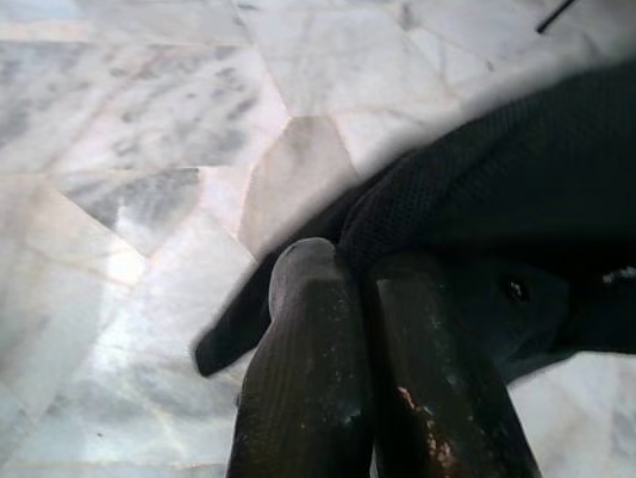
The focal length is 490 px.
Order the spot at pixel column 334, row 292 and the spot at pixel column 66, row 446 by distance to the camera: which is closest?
spot at pixel column 334, row 292
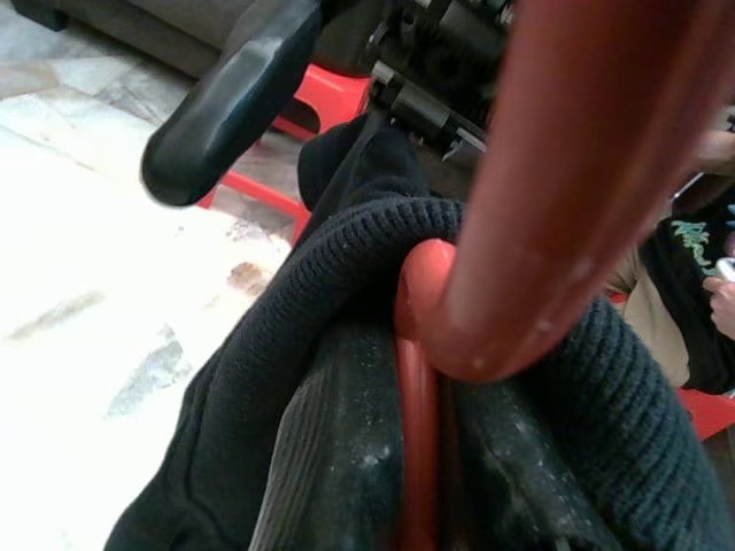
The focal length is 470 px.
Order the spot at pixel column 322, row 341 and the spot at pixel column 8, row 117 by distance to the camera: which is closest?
spot at pixel column 322, row 341
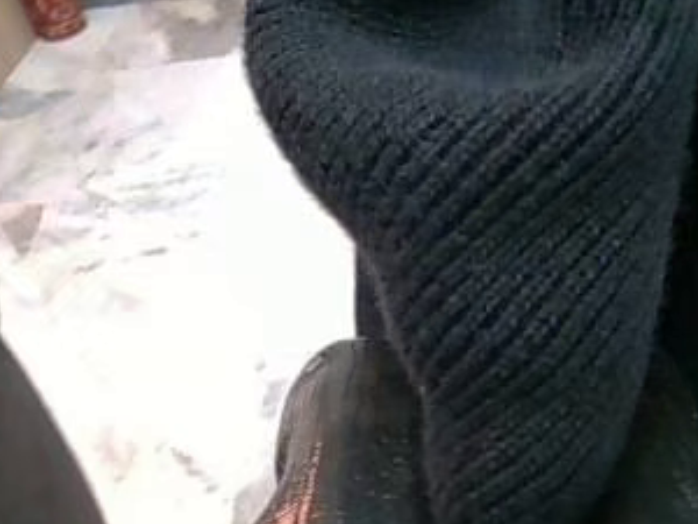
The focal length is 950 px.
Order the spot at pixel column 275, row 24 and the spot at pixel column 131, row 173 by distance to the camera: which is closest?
spot at pixel column 275, row 24
